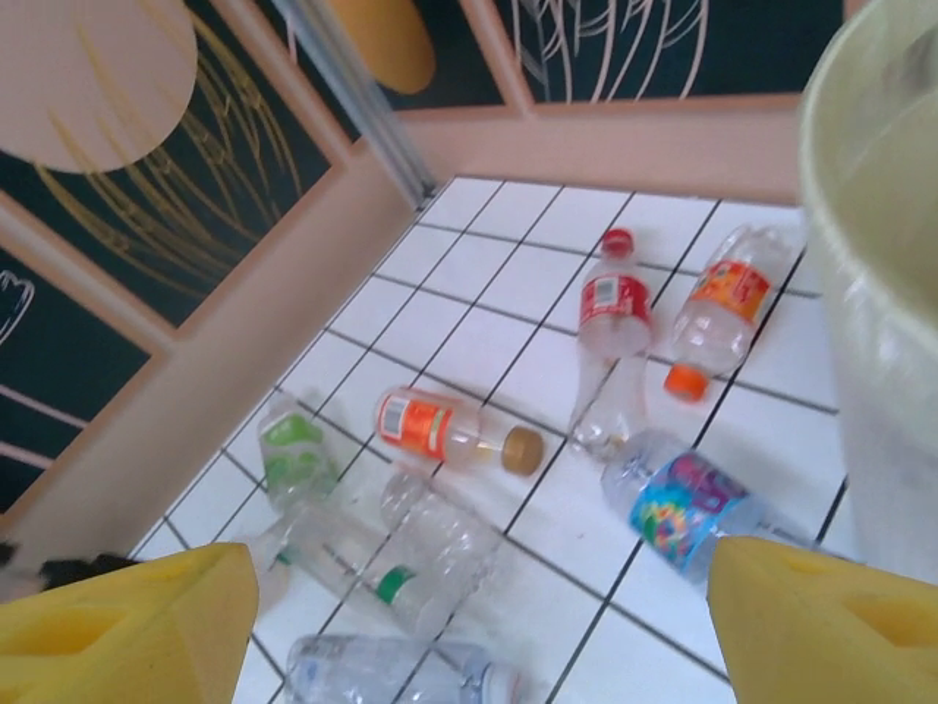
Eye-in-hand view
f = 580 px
Comparing the orange-label bottle at x=730, y=285 with the white cap at x=503, y=681, the object closer to the gripper's fingertips is the white cap.
The sideways direction that takes the gripper away from the brown cap at x=522, y=453 is left.
the on-screen vertical direction for getting the orange-label bottle at x=730, y=285 to the brown cap at x=522, y=453 is down
